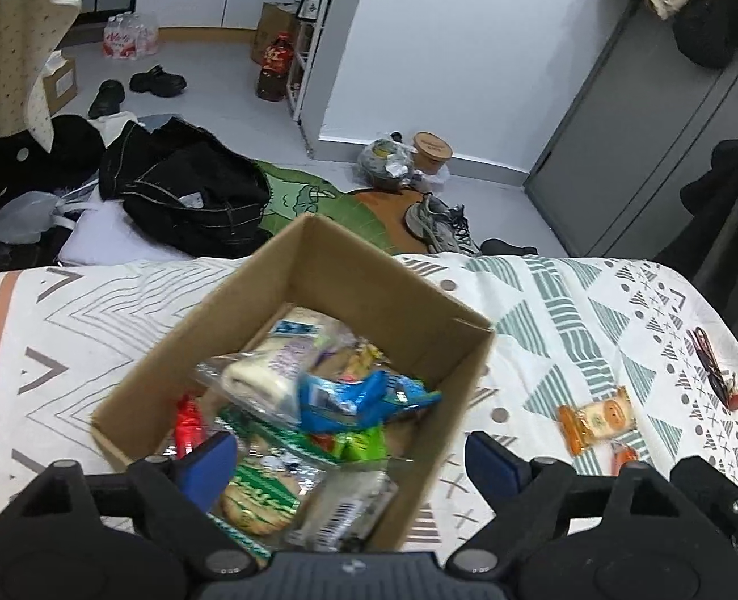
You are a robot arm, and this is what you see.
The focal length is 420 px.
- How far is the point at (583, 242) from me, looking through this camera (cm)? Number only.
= 137.6
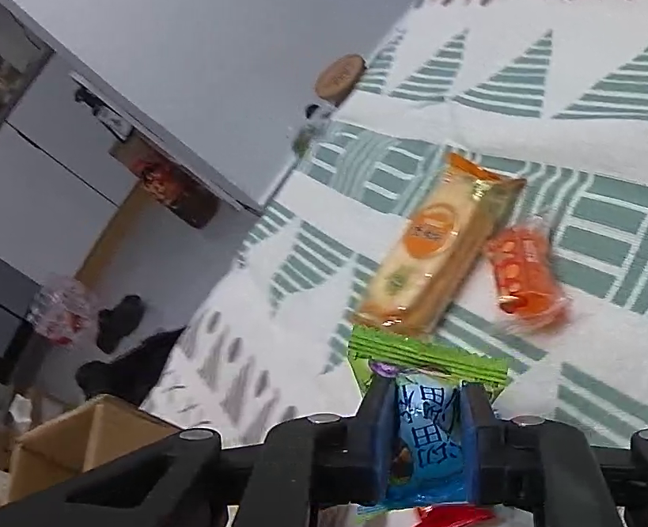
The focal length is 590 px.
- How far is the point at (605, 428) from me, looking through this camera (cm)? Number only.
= 17.9
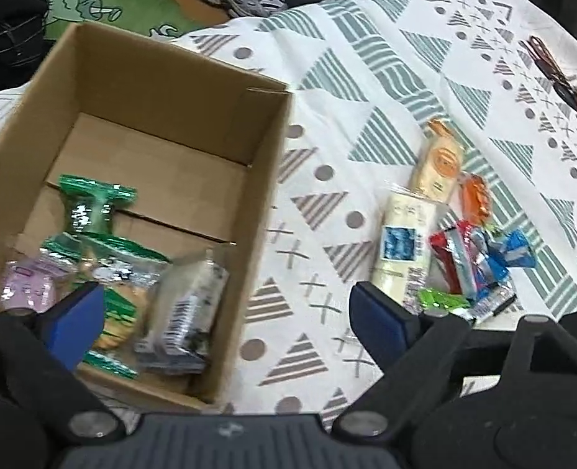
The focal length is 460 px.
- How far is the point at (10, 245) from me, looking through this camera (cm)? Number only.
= 25.4
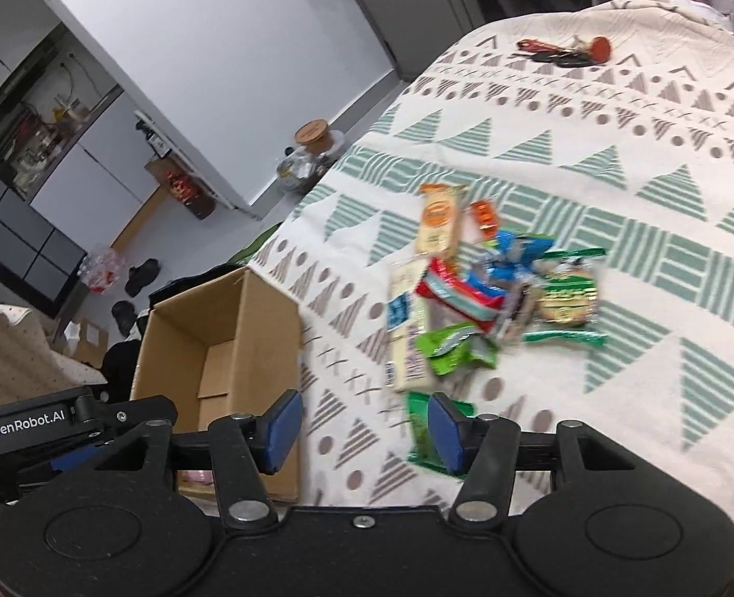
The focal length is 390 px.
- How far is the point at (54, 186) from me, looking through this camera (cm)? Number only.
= 164.2
